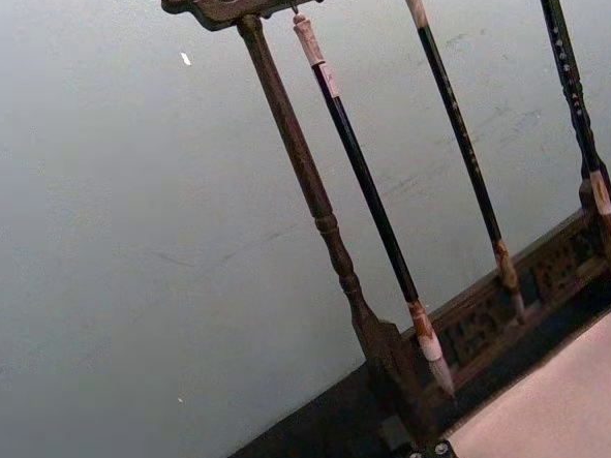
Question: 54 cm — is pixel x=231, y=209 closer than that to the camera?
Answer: yes

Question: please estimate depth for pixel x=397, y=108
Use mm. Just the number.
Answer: 407

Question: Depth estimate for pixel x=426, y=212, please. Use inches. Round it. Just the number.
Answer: 17

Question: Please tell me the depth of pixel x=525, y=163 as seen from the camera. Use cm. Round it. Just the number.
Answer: 47

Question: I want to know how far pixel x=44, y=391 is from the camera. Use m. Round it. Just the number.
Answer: 0.35

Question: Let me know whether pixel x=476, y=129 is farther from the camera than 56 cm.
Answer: no

